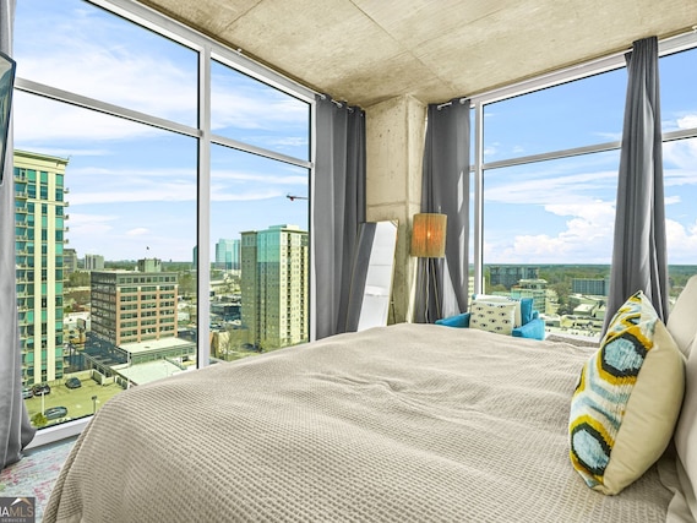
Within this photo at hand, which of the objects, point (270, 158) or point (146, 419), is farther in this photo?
point (270, 158)

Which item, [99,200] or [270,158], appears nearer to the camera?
[99,200]

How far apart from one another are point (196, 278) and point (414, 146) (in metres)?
2.46

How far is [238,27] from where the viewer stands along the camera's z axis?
281cm

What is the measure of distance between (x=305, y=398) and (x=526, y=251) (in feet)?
10.3

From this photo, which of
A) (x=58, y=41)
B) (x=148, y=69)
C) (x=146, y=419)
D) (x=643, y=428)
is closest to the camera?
(x=643, y=428)

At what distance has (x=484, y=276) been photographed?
3902mm

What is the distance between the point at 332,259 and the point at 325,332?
75 cm

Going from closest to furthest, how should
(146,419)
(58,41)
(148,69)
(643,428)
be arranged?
(643,428) → (146,419) → (58,41) → (148,69)

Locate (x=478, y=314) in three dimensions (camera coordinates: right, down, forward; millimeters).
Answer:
(1073, 435, 3166)

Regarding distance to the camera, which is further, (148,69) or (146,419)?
(148,69)

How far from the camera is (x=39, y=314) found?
2321mm

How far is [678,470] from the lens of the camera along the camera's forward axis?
0.71 m

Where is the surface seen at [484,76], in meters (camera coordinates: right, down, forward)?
(1.23, -1.67, 3.45)

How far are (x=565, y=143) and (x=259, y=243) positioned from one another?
2.92 metres

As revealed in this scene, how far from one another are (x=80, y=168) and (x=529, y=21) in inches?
126

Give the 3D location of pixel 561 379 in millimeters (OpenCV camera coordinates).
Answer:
(736, 406, 1323)

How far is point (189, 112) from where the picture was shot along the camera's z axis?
2.98 metres

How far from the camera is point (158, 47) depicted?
9.21ft

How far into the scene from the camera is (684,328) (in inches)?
39.1

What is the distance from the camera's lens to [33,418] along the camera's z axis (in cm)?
231

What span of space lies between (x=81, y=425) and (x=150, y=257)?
3.77 feet

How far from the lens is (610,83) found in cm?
326
